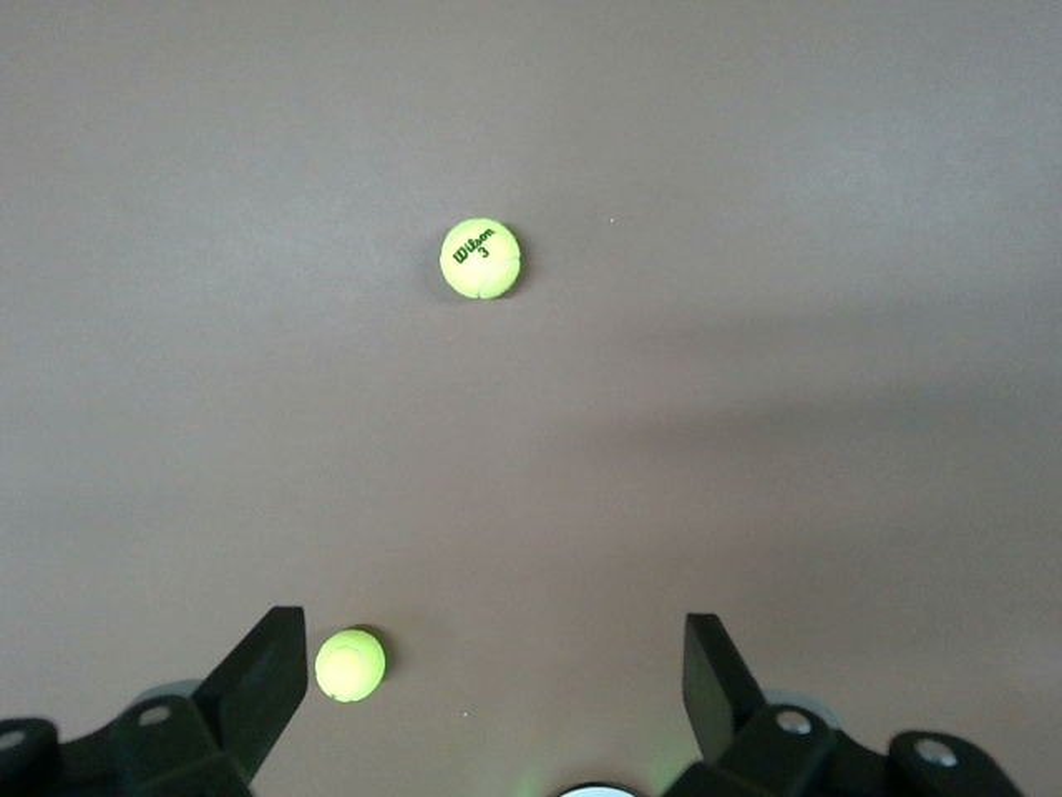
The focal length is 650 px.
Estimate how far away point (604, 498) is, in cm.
64.0
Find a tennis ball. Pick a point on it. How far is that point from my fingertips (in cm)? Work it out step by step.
Where the fingertips would meet: pixel (495, 649), depth ~ 16.4 cm
Tennis ball: pixel (482, 249), depth ~ 53.3 cm
Ahead = object depth - fingertip depth = 53.3 - 16.4 = 36.9 cm
Right of the fingertips ~ -3.4 cm
Down from the fingertips ~ -19.1 cm
Distance = sqrt(ahead**2 + right**2 + down**2) = sqrt(36.9**2 + (-3.4)**2 + (-19.1)**2) = 41.7 cm
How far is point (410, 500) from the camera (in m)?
0.64
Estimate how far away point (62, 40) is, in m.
0.56
